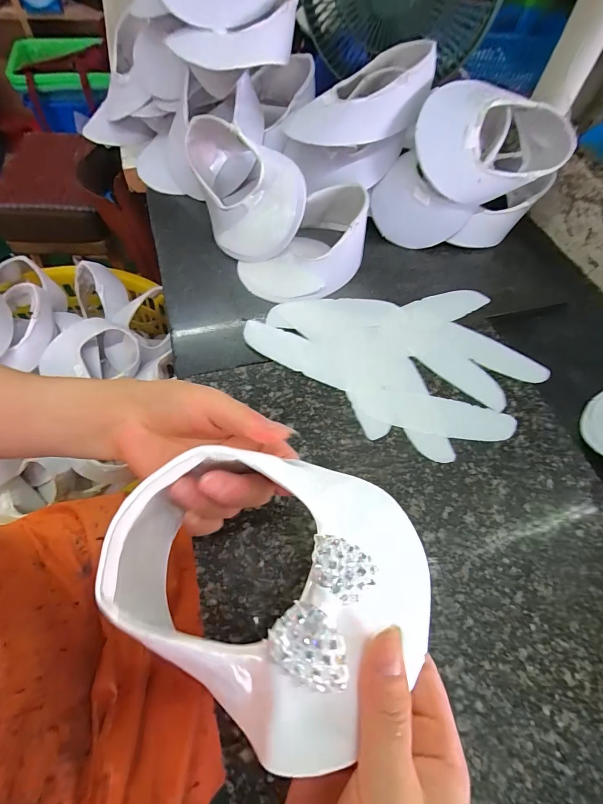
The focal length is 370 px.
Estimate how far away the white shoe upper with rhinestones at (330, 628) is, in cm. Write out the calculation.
Edge pixels: (174, 459), (413, 687)
Actual span ≈ 16.9 cm
Apparent span = √((413 - 174)² + (687 - 459)²) = 330 px
Distance from the camera = focal length × actual span / apparent span = 370 × 16.9 / 330 = 18.9 cm
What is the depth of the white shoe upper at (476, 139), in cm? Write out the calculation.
Edge pixels: (414, 142), (577, 142)
Actual span ≈ 18.0 cm
Apparent span = 577 - 414 = 163 px
Distance from the camera = focal length × actual span / apparent span = 370 × 18.0 / 163 = 40.9 cm
